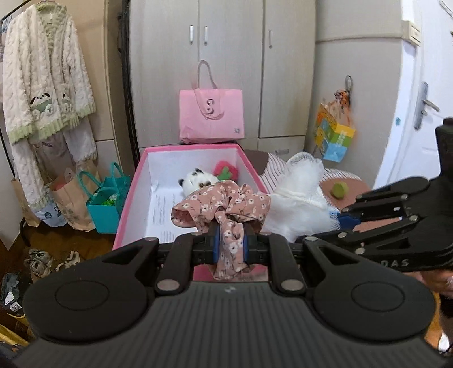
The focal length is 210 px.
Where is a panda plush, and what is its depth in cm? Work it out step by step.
Location: (198, 181)
Endpoints: (181, 187), (210, 173)
Apparent span = √((210 - 181)² + (187 - 173)²) = 32 px
Real span ≈ 6.3 cm
Distance from the camera = focal length · real span / apparent span = 210 · 6.3 / 32 = 41.3 cm
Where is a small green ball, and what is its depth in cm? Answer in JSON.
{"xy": [339, 190], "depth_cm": 47.0}
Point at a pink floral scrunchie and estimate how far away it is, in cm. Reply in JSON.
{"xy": [221, 209], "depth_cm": 14.9}
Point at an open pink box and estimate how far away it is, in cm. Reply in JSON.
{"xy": [130, 195], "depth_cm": 28.8}
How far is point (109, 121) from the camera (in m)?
1.072
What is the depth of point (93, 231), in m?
1.171
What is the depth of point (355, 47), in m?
0.744
